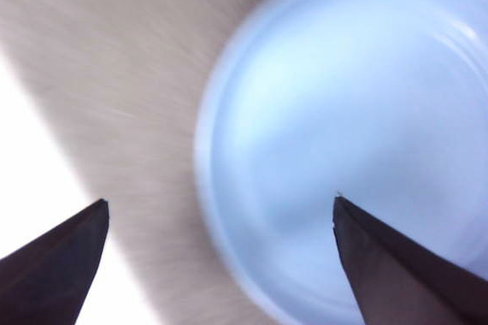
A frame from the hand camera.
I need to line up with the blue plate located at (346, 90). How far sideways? 6.8 centimetres right.
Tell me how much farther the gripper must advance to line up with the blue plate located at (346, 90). About 9.9 centimetres along the axis.
